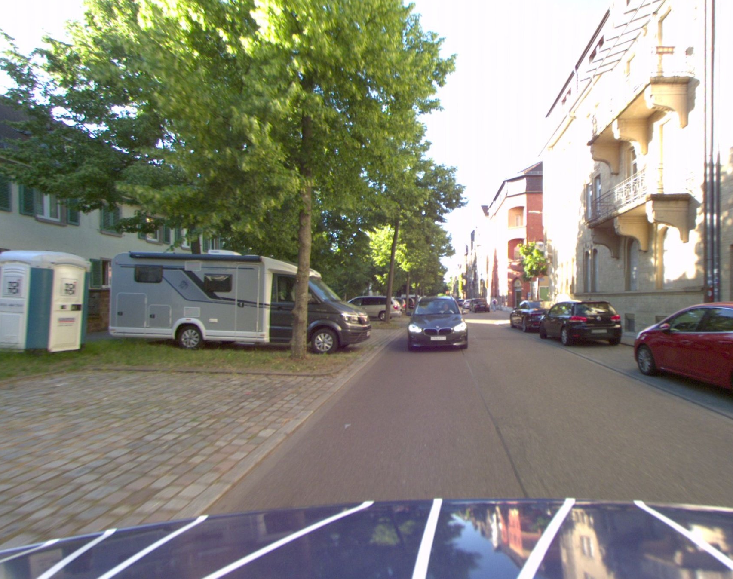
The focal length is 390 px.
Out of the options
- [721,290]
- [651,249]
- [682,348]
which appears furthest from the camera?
[651,249]

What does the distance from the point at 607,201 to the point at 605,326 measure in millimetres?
8205

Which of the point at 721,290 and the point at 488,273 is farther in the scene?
the point at 488,273

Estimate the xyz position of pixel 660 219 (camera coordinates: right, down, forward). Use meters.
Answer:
(8.72, -2.08, 10.23)

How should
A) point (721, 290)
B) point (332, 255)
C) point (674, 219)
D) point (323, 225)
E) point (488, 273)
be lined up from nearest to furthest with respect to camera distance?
1. point (721, 290)
2. point (674, 219)
3. point (323, 225)
4. point (332, 255)
5. point (488, 273)

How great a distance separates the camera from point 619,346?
10.9 m

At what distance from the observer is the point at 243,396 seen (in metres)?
6.93

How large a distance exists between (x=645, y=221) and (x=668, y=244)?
4.05ft

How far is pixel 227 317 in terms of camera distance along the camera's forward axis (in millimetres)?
11198

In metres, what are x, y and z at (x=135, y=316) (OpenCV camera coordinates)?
(-5.95, 0.75, 11.77)

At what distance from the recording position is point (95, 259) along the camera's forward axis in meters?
21.3

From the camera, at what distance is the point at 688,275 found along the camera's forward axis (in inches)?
397

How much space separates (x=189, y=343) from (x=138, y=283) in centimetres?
213

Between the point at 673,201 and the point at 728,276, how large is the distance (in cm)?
265

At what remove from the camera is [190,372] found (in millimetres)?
8801

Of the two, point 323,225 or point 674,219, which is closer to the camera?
point 674,219

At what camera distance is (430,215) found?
772 inches

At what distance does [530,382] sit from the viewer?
7164 millimetres

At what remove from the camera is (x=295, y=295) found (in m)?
11.0

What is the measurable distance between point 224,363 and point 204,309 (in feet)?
7.49

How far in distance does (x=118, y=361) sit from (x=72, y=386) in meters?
2.28

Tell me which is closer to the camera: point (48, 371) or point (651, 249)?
point (48, 371)

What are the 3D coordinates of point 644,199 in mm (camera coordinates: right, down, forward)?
(10084, -3284, 12678)
